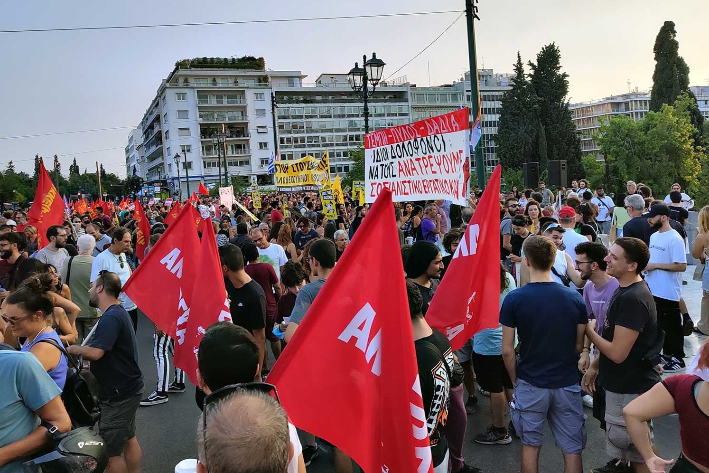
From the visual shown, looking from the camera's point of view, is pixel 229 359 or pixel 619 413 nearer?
pixel 229 359

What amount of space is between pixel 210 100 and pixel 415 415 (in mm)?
80971

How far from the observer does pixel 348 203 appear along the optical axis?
2393 centimetres

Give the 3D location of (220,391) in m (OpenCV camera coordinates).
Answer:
(-0.51, 0.59, 1.91)

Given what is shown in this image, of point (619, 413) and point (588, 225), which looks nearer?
point (619, 413)

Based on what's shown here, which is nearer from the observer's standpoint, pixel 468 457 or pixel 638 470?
pixel 638 470

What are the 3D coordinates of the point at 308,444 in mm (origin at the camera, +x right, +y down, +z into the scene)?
(-442, 1972, 4782)

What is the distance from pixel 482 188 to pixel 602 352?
10.8 meters

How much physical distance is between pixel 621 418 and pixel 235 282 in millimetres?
3578

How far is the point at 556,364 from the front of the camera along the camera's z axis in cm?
351

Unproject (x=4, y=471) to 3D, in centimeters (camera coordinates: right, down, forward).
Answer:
(-177, 119, 251)

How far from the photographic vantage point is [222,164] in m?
79.0

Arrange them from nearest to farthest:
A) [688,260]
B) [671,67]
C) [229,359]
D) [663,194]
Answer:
[229,359] → [688,260] → [663,194] → [671,67]

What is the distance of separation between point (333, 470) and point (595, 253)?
2948 mm

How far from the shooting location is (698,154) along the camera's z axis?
4043cm

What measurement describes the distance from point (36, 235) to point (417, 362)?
9.61 m

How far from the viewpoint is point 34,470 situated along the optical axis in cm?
261

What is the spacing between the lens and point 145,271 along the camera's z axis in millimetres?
4337

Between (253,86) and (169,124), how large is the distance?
46.7ft

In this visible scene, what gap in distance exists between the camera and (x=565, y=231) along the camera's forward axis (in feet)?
20.3

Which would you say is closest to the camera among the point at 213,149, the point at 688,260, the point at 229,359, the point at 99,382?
the point at 229,359

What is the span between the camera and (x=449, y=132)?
583cm

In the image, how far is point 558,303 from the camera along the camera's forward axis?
351 cm
